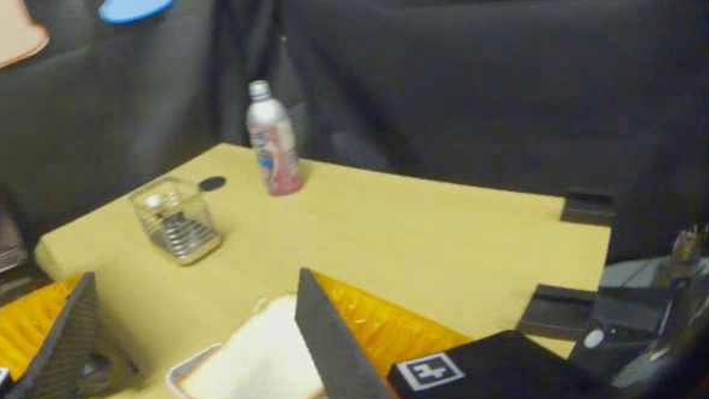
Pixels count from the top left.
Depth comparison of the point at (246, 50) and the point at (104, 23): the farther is the point at (246, 50).
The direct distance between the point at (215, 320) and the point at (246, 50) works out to 74.5 centimetres.
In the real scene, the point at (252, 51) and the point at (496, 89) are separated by 58.1 centimetres, point to point.
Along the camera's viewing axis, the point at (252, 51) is 87.0 centimetres out.
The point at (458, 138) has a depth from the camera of 90.3 centimetres.
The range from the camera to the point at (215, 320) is 36.1 centimetres.
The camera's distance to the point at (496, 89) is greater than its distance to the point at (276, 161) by 25.1 centimetres.
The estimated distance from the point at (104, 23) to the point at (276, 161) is 44.9 centimetres.
